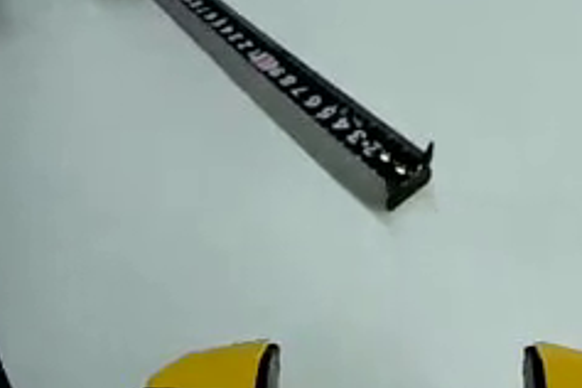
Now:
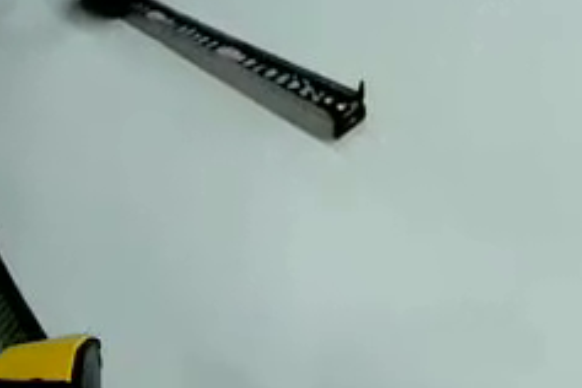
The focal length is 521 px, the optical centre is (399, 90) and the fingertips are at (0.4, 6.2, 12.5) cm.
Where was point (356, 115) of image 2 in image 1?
[418, 182]
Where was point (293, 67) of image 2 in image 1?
[343, 98]
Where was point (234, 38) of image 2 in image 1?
[273, 41]
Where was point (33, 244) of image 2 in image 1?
[21, 298]
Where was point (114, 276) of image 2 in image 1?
[114, 356]
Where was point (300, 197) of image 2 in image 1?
[338, 292]
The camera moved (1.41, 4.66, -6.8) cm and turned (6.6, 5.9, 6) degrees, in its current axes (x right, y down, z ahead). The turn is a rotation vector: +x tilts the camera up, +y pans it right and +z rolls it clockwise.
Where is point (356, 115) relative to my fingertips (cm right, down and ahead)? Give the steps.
Match in image 1: (418, 182)
Lens distortion: small
Corrected for the turn = (418, 182) rotated by (-6.6, -5.9, -6) degrees = (377, 246)
Shift in y = 246 − 115 = 131 px
Pixels from centre = 246 − 90 = 156 px
Depth = (focal length × move down − pixels from centre × move ahead) ÷ shift = (521 × 4.66 − 156 × (-6.8)) ÷ 131 = (2427.86 − (-1060.8)) ÷ 131 = 3488.66 ÷ 131 = 26.6 cm
Right of the camera = (x − centre x) × depth ÷ focal length = (356 − 399) × 26.6 ÷ 521 = -2.2 cm
Down from the camera = (y − centre y) × depth ÷ focal length = (115 − 90) × 26.6 ÷ 521 = 1.3 cm
Offset = (right, down, depth) − fingertips = (-2.2, 1.3, 26.6) − (0.4, 6.2, 12.5) = (-2.6, -4.9, 14.1) cm
Would closing now pinch that exact spot? no
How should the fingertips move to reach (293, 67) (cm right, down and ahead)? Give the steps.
Match in image 1: (343, 98)
Lens distortion: small
Corrected for the turn = (343, 98) rotated by (-6.6, -5.9, -6) degrees = (292, 168)
Shift in y = 168 − 67 = 101 px
Pixels from centre = 168 − 90 = 78 px
Depth = (focal length × move down − pixels from centre × move ahead) ÷ shift = (521 × 4.66 − 78 × (-6.8)) ÷ 101 = (2427.86 − (-530.4)) ÷ 101 = 2958.26 ÷ 101 = 29.3 cm
Right of the camera = (x − centre x) × depth ÷ focal length = (293 − 399) × 29.3 ÷ 521 = -6.0 cm
Down from the camera = (y − centre y) × depth ÷ focal length = (67 − 90) × 29.3 ÷ 521 = -1.3 cm
Offset = (right, down, depth) − fingertips = (-6.0, -1.3, 29.3) − (0.4, 6.2, 12.5) = (-6.4, -7.5, 16.8) cm
Would closing now pinch that exact spot? no
